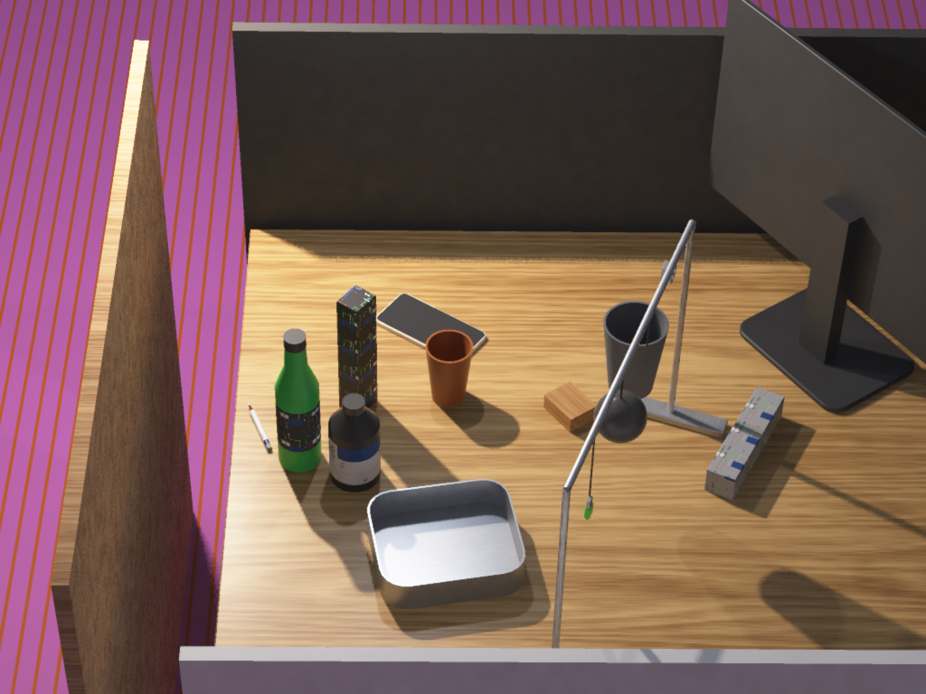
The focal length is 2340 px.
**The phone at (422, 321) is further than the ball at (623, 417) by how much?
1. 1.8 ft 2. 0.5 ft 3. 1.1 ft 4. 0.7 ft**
1.

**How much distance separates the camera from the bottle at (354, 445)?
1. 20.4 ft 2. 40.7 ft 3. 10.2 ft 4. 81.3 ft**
3.

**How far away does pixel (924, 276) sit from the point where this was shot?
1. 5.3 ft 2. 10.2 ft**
2.

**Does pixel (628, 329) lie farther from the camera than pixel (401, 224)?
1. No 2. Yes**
1.

